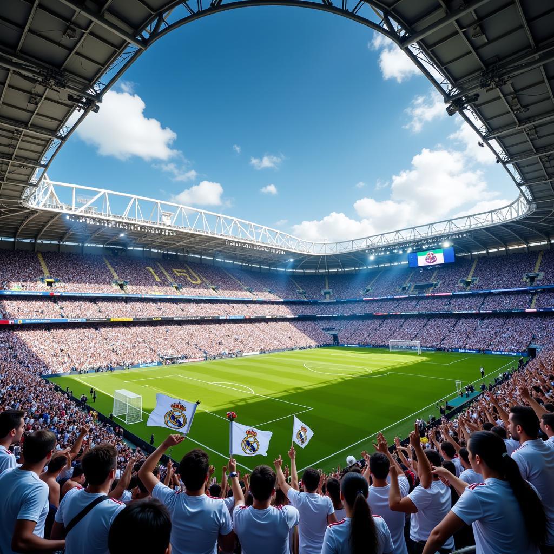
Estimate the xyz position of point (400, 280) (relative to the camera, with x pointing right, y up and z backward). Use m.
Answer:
(24.69, -0.70, -66.44)

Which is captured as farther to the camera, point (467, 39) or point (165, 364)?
point (165, 364)

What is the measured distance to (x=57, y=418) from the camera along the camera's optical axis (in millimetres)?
17344

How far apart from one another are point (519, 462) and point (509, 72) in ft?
51.4

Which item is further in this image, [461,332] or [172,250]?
[172,250]

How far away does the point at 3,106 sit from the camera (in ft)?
50.7

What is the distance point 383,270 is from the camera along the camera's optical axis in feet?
238

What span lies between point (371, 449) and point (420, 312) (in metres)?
44.8

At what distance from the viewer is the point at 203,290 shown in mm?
57219

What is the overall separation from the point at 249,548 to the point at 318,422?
19381 millimetres

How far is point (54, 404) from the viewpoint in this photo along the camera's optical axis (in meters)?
18.9

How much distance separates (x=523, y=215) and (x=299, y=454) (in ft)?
117

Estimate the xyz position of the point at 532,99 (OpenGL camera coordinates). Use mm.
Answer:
(12111, 8395, -15758)

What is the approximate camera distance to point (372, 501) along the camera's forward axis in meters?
3.95

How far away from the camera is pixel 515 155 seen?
20.6 meters

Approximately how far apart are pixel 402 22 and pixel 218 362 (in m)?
39.4

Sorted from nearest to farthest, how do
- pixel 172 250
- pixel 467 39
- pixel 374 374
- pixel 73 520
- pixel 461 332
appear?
1. pixel 73 520
2. pixel 467 39
3. pixel 374 374
4. pixel 461 332
5. pixel 172 250

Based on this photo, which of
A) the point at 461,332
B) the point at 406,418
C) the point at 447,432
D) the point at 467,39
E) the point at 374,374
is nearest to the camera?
the point at 447,432

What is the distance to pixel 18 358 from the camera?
3300cm

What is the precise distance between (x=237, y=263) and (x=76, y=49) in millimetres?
58310

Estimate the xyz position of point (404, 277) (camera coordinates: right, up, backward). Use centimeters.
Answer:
(2550, -5, -6656)

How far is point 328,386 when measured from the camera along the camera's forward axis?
100 ft

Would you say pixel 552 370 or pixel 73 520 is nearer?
pixel 73 520
